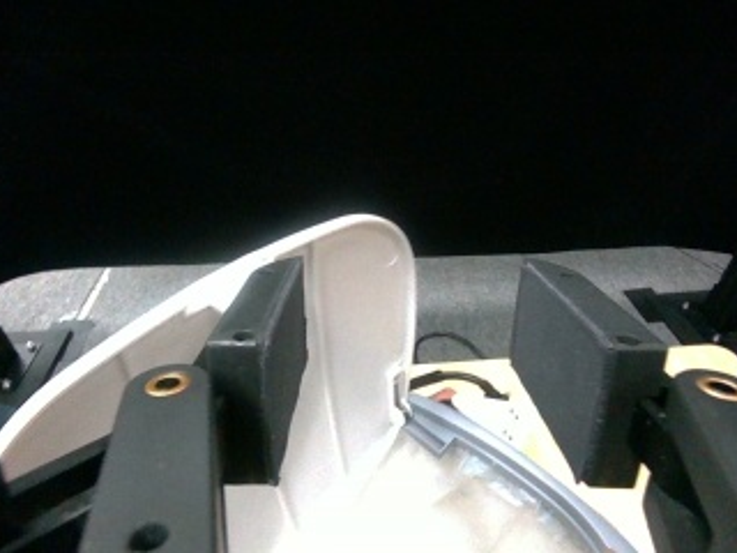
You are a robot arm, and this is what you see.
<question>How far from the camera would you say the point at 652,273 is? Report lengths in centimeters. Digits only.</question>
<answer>163.3</answer>
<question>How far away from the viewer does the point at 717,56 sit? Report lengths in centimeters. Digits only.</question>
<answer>110.4</answer>
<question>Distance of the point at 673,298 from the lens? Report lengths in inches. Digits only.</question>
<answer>60.5</answer>
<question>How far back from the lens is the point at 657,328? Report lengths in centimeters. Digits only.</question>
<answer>144.6</answer>
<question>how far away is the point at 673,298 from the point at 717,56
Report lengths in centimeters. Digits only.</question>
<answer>71.9</answer>
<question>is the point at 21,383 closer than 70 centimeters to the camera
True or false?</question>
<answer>false</answer>
